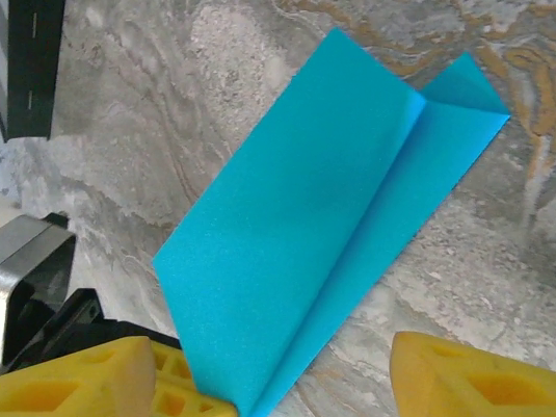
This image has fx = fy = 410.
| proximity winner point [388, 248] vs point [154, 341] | point [388, 248] |
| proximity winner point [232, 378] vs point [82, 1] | point [232, 378] |
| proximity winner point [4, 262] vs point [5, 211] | point [4, 262] |
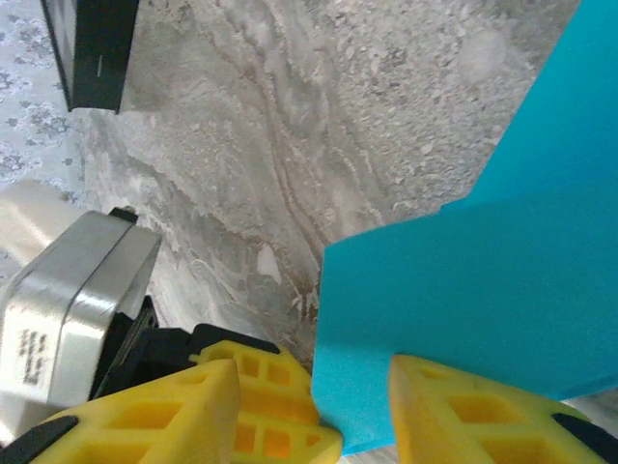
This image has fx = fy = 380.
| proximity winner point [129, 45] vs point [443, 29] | point [443, 29] |
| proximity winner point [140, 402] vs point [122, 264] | point [140, 402] |
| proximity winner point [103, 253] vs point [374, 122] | point [103, 253] |
